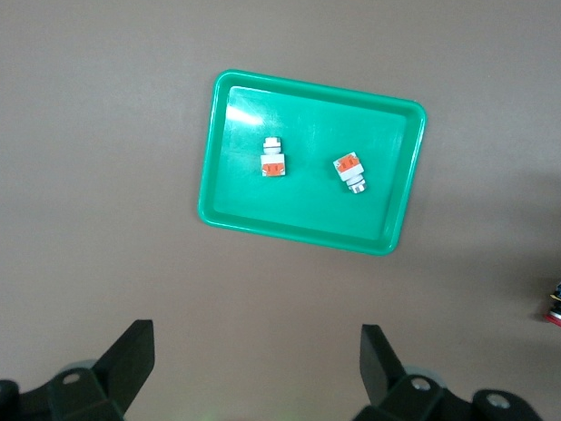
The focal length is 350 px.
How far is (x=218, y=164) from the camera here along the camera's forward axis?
58.9 centimetres

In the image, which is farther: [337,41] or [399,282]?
[399,282]

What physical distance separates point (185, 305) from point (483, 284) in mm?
533

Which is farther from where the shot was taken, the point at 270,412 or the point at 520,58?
the point at 270,412

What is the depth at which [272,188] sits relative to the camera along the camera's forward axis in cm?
59.7

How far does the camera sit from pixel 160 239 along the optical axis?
0.618 metres

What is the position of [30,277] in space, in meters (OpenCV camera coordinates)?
(-0.458, 0.122, 0.637)

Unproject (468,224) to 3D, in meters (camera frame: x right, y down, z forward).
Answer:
(0.322, 0.024, 0.598)

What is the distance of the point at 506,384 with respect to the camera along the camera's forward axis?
65.0 cm

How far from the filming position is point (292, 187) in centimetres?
59.6

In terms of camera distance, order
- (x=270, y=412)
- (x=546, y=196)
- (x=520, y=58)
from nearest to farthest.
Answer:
(x=520, y=58) → (x=546, y=196) → (x=270, y=412)

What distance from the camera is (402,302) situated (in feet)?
2.056

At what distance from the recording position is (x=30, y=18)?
556 mm

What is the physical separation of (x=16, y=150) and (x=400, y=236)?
0.675 metres

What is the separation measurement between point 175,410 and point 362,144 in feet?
2.011

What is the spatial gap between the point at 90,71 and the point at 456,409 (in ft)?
2.153

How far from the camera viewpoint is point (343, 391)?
662 millimetres

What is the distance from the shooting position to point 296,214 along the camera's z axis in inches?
23.79

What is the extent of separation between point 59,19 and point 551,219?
873mm

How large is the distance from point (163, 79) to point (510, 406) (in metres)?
0.599

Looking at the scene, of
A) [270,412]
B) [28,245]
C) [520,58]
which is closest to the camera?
[520,58]

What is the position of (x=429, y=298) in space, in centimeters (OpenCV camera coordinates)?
(26.6, 15.6, 62.4)

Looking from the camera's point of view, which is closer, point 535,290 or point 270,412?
point 535,290
